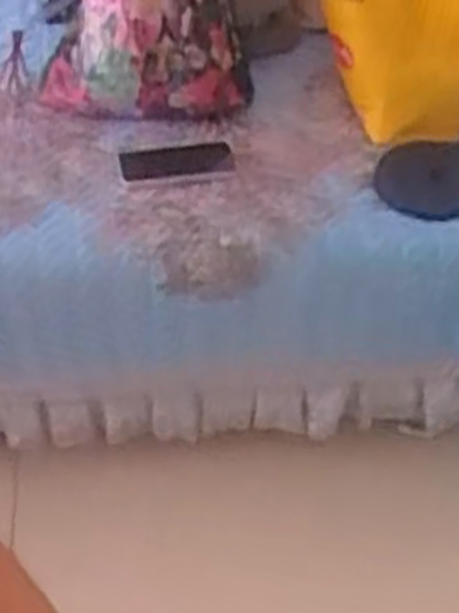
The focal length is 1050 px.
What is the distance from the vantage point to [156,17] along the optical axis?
4.863 ft

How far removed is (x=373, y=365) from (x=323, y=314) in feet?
0.352

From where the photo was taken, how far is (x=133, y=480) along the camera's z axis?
1624 mm

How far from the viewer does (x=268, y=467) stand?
1.619m

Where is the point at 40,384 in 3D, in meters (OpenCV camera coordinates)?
(-0.268, 0.110, 1.470)

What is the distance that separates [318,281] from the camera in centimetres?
143.2

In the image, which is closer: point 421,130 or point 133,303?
point 133,303

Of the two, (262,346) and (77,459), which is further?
(77,459)

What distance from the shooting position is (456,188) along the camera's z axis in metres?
1.404

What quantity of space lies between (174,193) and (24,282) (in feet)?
0.789

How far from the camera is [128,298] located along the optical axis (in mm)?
1373

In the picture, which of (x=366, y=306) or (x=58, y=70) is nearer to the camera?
(x=366, y=306)

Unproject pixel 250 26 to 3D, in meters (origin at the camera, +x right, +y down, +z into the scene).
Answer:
(0.031, -0.458, 1.759)

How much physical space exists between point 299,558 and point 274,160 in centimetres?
58.9

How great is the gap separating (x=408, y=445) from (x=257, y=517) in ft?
0.825

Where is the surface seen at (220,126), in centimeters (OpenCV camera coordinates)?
(-1.5, -26.6, 157.9)

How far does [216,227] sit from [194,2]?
364 millimetres

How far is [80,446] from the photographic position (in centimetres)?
158.7

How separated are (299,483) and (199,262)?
41.6cm

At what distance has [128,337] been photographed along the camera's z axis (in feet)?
4.664

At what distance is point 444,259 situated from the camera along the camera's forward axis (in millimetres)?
1429
